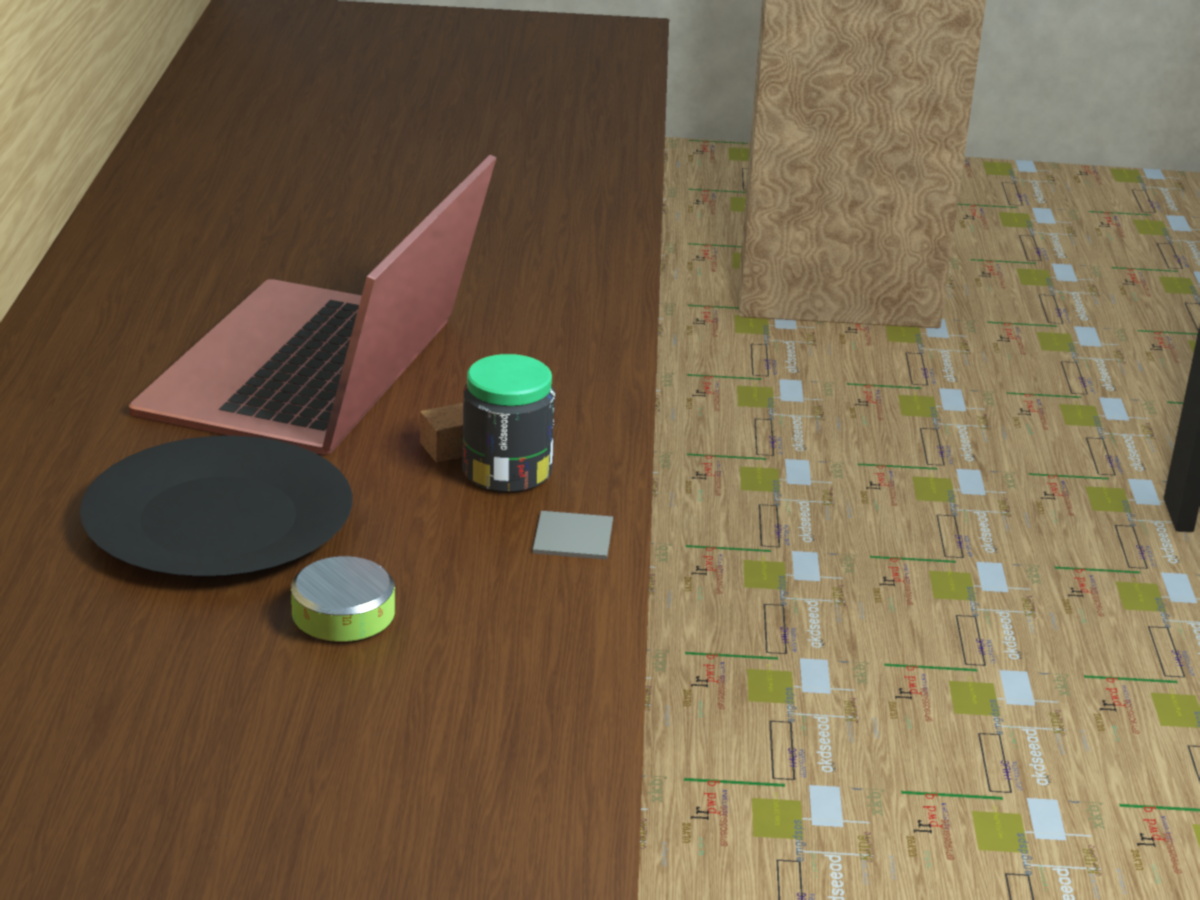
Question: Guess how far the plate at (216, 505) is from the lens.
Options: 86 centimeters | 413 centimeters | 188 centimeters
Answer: 188 centimeters

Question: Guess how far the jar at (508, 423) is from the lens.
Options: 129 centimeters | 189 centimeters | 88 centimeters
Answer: 189 centimeters

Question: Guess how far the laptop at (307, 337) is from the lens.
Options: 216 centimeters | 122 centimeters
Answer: 216 centimeters

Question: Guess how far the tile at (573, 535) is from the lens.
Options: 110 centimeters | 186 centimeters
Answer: 186 centimeters

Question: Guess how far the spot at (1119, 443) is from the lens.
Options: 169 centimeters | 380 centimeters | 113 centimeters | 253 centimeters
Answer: 380 centimeters

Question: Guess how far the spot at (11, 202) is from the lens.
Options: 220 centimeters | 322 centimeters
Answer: 220 centimeters

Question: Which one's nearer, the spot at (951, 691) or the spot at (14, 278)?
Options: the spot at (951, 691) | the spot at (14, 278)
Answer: the spot at (14, 278)

